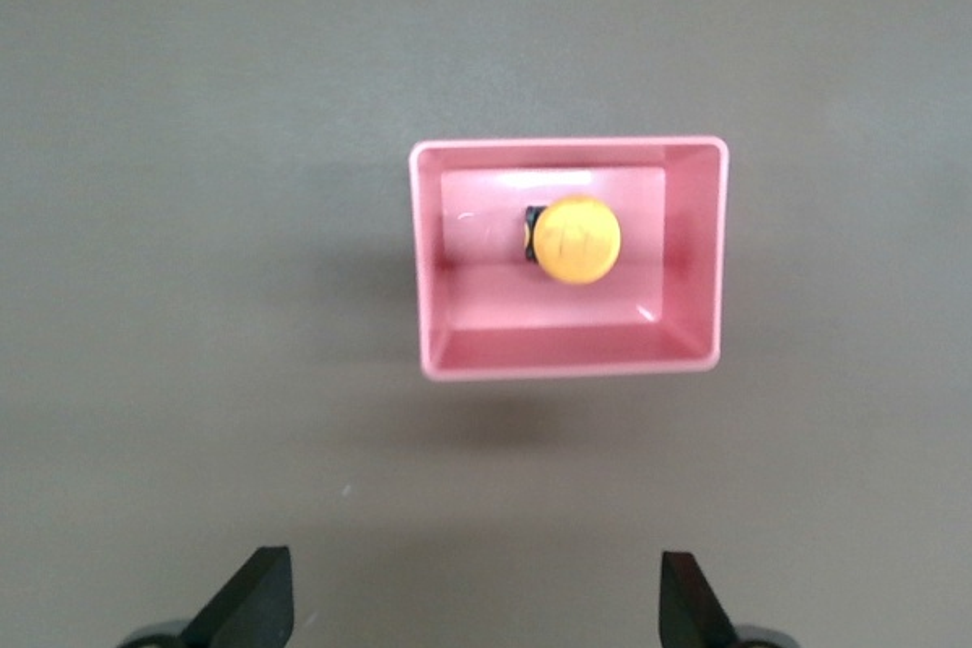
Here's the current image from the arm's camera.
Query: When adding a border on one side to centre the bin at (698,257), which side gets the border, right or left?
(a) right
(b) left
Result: a
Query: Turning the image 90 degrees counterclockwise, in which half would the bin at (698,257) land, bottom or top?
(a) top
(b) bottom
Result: a
